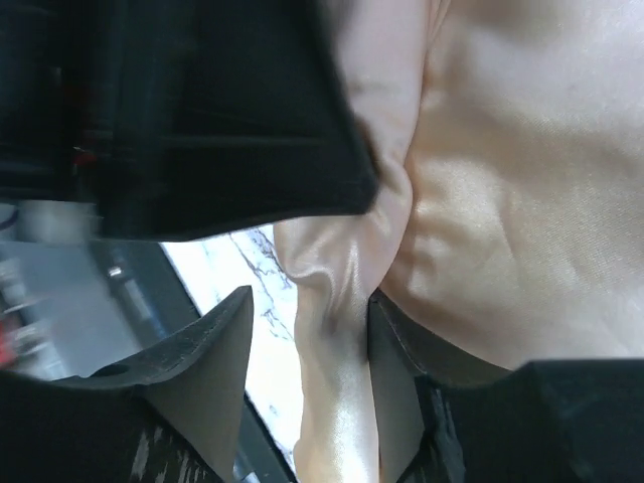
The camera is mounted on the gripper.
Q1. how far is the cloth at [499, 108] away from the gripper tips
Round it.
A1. 3 inches

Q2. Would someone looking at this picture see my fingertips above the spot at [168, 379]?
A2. yes

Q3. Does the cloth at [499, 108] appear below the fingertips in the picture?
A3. no

